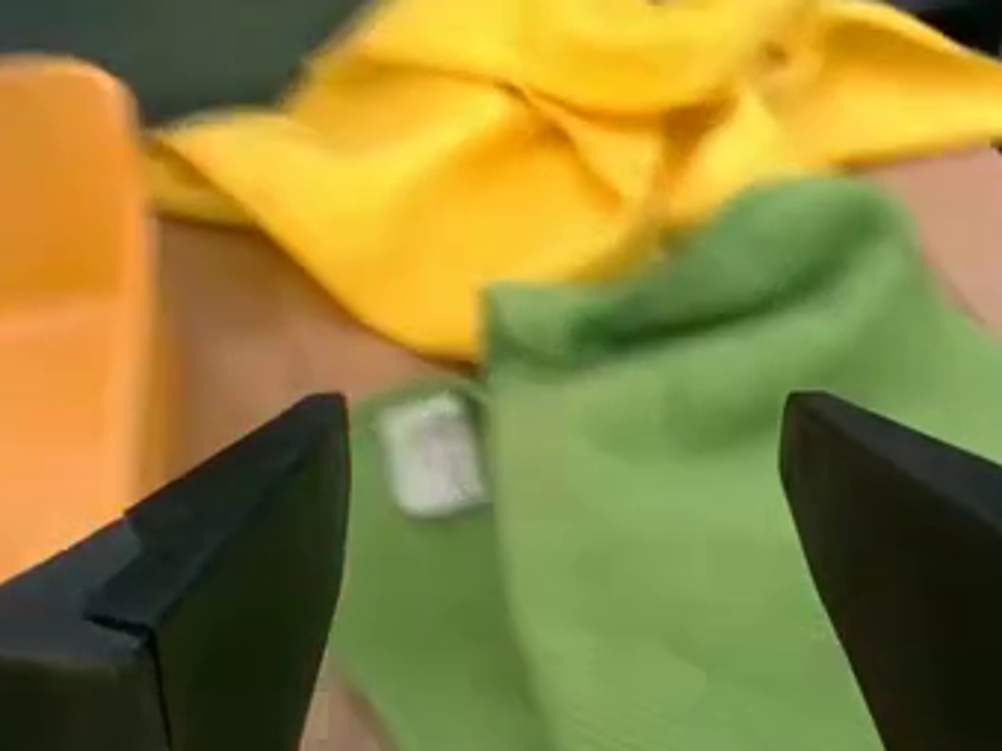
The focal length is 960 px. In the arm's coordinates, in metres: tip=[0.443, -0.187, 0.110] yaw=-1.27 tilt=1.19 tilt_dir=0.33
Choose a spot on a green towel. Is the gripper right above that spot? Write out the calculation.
Green towel: pixel (583, 619)
Spot straight below the gripper: (570, 693)
Gap right in the image: about 0.003 m
Gap up in the image: about 0.012 m
Image right, in the arm's axes = (cos(yaw), sin(yaw)) = (cos(-1.27), sin(-1.27)) = (0.296, -0.955)
Image up, in the arm's axes = (-sin(yaw), cos(yaw)) = (0.955, 0.296)
Move = gap right * image right + gap up * image up = 0.003 * (0.296, -0.955) + 0.012 * (0.955, 0.296) = (0.012, 0.001) m
Target = tip + move = (0.443, -0.187) + (0.012, 0.001) = (0.455, -0.186) m
Length of the move = sqrt(0.012^2 + 0.001^2) = 0.012 m
Lined up (within 0.02 m)? 0.012 < 0.02, so yes
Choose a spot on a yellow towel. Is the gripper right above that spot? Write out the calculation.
Yellow towel: pixel (533, 119)
Spot straight below the gripper: (570, 693)
Gap right in the image: about 0.001 m
Gap up in the image: about 0.189 m
Image right, in the arm's axes = (cos(yaw), sin(yaw)) = (cos(-1.27), sin(-1.27)) = (0.296, -0.955)
Image up, in the arm's axes = (-sin(yaw), cos(yaw)) = (0.955, 0.296)
Move = gap right * image right + gap up * image up = 0.001 * (0.296, -0.955) + 0.189 * (0.955, 0.296) = (0.181, 0.055) m
Target = tip + move = (0.443, -0.187) + (0.181, 0.055) = (0.624, -0.132) m
Length of the move = sqrt(0.181^2 + 0.055^2) = 0.189 m
Lined up (within 0.02 m)? 0.189 >= 0.02, so no
